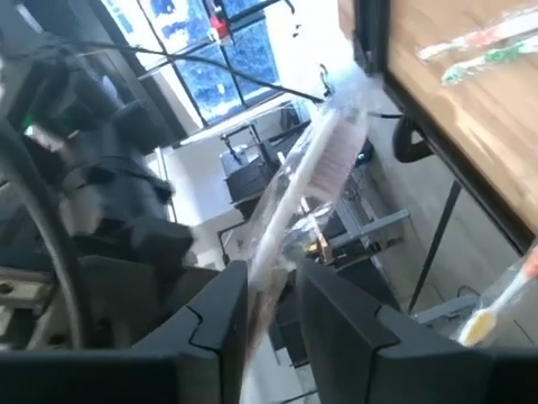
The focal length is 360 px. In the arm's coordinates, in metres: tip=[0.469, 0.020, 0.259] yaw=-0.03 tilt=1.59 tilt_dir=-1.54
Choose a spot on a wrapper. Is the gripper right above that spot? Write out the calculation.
Wrapper: pixel (528, 273)
Going straight down, the gripper lands: right of the picture
Gap right in the picture ≈ 0.140 m (measured in the arm's xy plane; from this camera angle, the point appears left of the landing spot)
Gap up in the picture ≈ -0.114 m
Picture right, in the arm's axes = (cos(yaw), sin(yaw)) = (cos(-0.03), sin(-0.03)) = (1.000, -0.030)
Picture up, in the arm's axes = (-sin(yaw), cos(yaw)) = (0.030, 1.000)
Move = gap right · picture right + gap up · picture up = 0.140 · (1.000, -0.030) + (-0.114) · (0.030, 1.000) = (0.137, -0.118) m
Goal = tip + move = (0.469, 0.020) + (0.137, -0.118) = (0.606, -0.098) m
Length of the move = √(0.137² + (-0.118)²) = 0.181 m
Lined up (within 0.02 m)? 0.181 ≥ 0.02, so no
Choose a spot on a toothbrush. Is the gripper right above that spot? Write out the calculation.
Toothbrush: pixel (513, 27)
Going straight down, the gripper lands: right of the picture
Gap right in the picture ≈ 0.009 m (measured in the arm's xy plane; from this camera angle, the point appears left of the landing spot)
Gap up in the picture ≈ -0.257 m
Picture right, in the arm's axes = (cos(yaw), sin(yaw)) = (cos(-0.03), sin(-0.03)) = (1.000, -0.030)
Picture up, in the arm's axes = (-sin(yaw), cos(yaw)) = (0.030, 1.000)
Move = gap right · picture right + gap up · picture up = 0.009 · (1.000, -0.030) + (-0.257) · (0.030, 1.000) = (0.001, -0.257) m
Goal = tip + move = (0.469, 0.020) + (0.001, -0.257) = (0.470, -0.237) m
Length of the move = √(0.001² + (-0.257)²) = 0.257 m
Lined up (within 0.02 m)? 0.257 ≥ 0.02, so no
